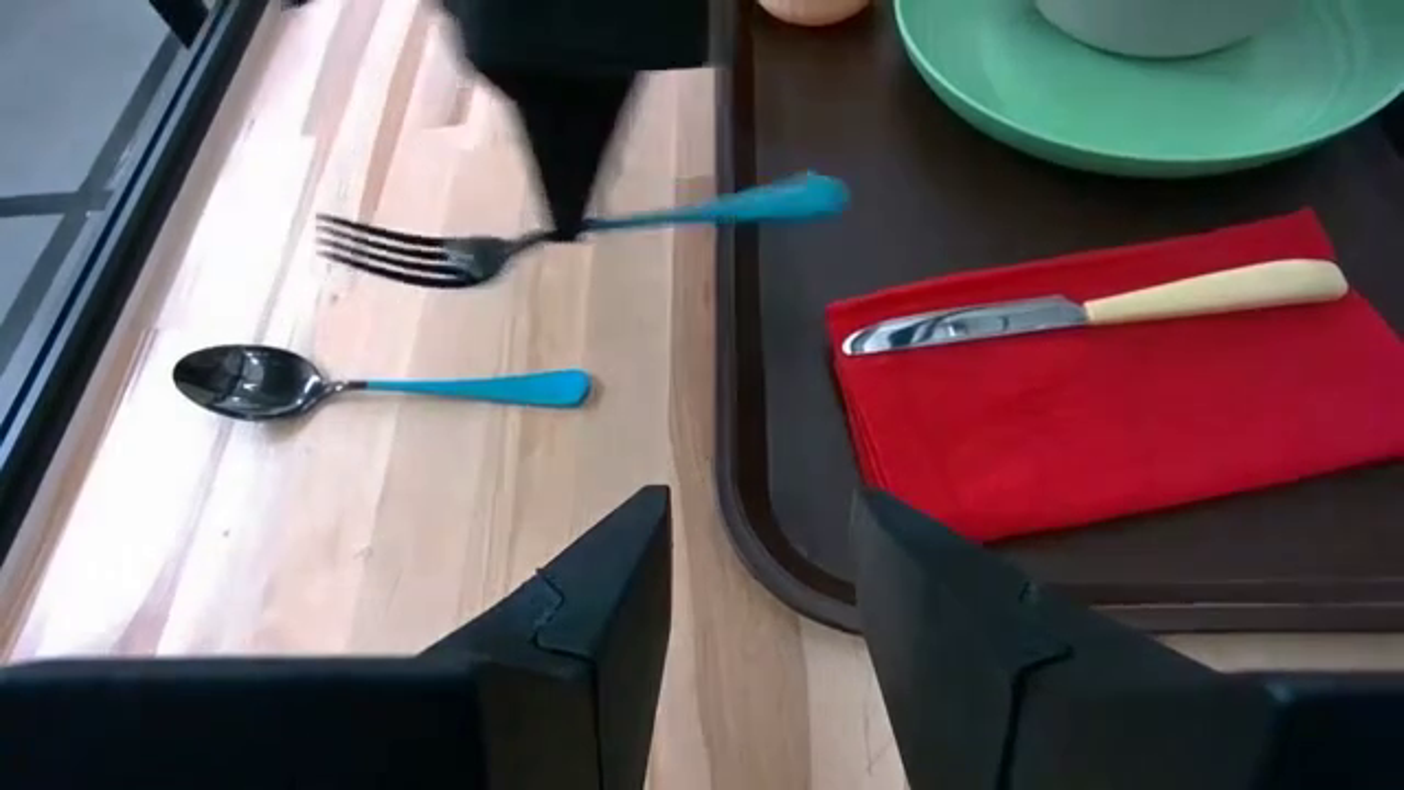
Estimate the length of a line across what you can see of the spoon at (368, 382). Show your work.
Real span ≈ 19.6 cm
Opposite edges: (176, 382), (589, 382)
Apparent span = 589 - 176 = 413 px
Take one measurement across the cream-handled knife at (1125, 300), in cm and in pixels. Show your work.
Real span ≈ 20.7 cm
Opposite edges: (856, 332), (1340, 276)
Apparent span = √((1340 - 856)² + (332 - 276)²) = 487 px
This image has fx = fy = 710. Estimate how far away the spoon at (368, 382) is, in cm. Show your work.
Distance from the camera = focal length × real span / apparent span = 710 × 19.6 / 413 = 33.7 cm
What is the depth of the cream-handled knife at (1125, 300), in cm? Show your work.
Distance from the camera = focal length × real span / apparent span = 710 × 20.7 / 487 = 30.2 cm
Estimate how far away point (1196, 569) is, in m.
0.26
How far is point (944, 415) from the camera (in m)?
0.29
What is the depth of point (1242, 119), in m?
0.35
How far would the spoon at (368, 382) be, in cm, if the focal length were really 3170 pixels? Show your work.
Distance from the camera = focal length × real span / apparent span = 3170 × 19.6 / 413 = 150.4 cm
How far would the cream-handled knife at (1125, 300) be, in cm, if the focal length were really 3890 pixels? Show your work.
Distance from the camera = focal length × real span / apparent span = 3890 × 20.7 / 487 = 165.3 cm
